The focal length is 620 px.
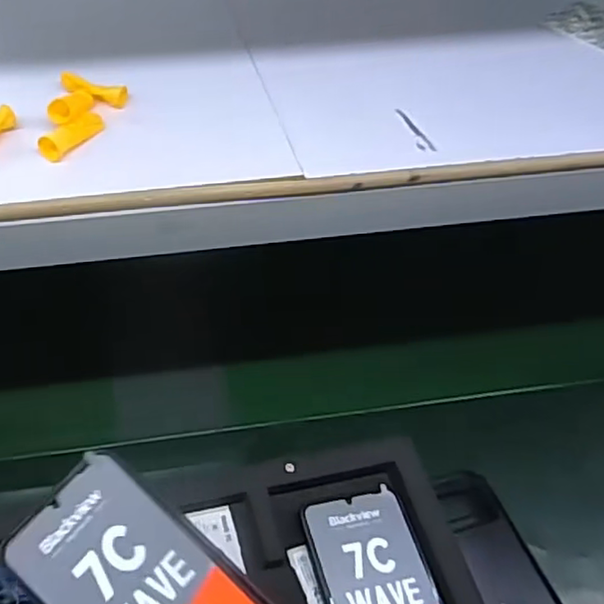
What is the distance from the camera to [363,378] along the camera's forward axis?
91.6 centimetres

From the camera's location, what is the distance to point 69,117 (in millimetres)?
452

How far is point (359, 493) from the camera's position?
488 mm

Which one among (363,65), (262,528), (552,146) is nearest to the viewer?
(262,528)

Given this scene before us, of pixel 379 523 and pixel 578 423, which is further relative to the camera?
pixel 578 423

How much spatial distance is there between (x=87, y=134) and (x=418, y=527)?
0.384 metres

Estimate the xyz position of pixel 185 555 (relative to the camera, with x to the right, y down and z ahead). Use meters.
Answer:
(-0.062, 0.130, 0.314)

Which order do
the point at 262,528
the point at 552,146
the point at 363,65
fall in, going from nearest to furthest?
1. the point at 262,528
2. the point at 552,146
3. the point at 363,65

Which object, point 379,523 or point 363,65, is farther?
point 363,65

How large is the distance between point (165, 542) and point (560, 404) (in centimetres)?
74.3

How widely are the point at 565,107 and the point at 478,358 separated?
0.347 meters

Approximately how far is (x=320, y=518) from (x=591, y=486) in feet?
1.853

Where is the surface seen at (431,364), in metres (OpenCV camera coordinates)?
(0.163, 0.087, 0.916)

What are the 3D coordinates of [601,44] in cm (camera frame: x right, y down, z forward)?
(27.3, -24.6, 67.3)

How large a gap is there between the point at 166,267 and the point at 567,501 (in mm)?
606

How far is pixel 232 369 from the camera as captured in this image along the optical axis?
933mm

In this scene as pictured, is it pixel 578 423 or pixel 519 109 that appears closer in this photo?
pixel 519 109

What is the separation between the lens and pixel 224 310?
3.064 feet

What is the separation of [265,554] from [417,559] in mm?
106

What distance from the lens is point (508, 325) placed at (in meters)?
0.909

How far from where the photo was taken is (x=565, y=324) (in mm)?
917

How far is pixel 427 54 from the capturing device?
30.81 inches

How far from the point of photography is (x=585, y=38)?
2.246ft
